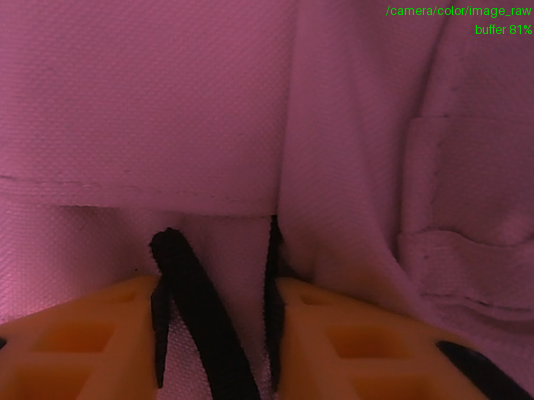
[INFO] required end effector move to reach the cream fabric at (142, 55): Left 0.013 meters / up 0.055 meters / forward 0.000 meters.
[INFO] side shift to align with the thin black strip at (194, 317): Left 0.004 meters.
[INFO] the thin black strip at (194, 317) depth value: 0.074 meters.
